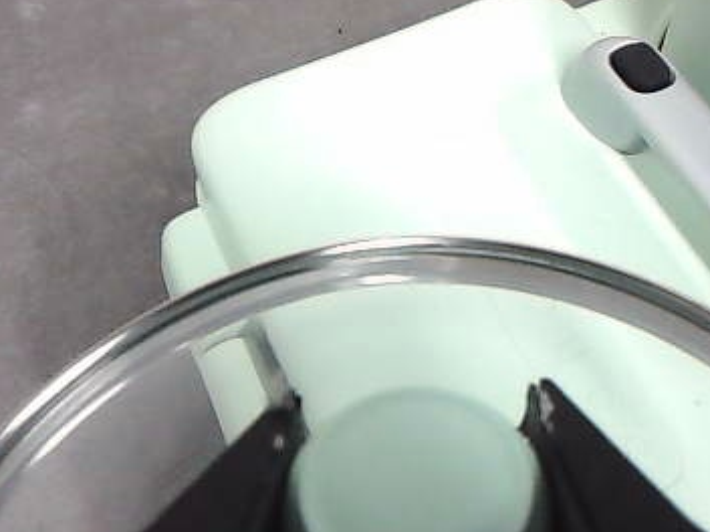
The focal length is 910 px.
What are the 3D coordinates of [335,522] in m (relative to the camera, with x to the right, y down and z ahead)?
(-0.002, 0.025, 0.093)

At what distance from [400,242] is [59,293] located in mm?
277

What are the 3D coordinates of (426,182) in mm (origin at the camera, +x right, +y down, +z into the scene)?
(25, -29, 319)

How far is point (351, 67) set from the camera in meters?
0.348

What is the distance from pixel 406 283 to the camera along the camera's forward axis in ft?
0.553

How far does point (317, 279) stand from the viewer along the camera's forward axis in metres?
0.165

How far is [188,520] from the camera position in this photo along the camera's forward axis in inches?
3.53

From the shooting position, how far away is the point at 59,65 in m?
0.475

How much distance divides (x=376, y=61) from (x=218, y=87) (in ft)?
0.451

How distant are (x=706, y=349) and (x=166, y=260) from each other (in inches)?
8.40

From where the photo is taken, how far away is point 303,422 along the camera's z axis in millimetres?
112

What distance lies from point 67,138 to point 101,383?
1.046 feet

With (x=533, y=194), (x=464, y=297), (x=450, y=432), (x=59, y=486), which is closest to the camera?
(x=450, y=432)

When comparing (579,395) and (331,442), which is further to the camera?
(579,395)

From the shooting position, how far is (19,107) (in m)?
0.463

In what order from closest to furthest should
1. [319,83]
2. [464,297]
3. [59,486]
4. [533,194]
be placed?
[59,486], [464,297], [533,194], [319,83]

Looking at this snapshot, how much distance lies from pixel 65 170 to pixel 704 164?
29.7cm

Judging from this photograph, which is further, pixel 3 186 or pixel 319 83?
pixel 3 186

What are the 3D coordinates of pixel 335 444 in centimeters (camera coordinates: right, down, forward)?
(-0.2, 1.9, 10.0)

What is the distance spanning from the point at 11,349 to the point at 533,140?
23.4 centimetres

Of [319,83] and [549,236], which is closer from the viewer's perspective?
[549,236]

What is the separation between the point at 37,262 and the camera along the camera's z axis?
418 millimetres

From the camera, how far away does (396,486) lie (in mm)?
95
